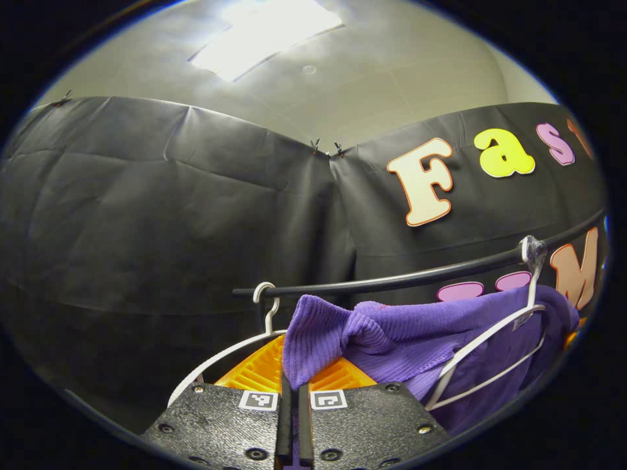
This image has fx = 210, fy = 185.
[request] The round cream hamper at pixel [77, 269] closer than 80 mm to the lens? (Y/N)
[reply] No round cream hamper in view, so I can't say.
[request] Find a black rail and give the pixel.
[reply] [401, 281]
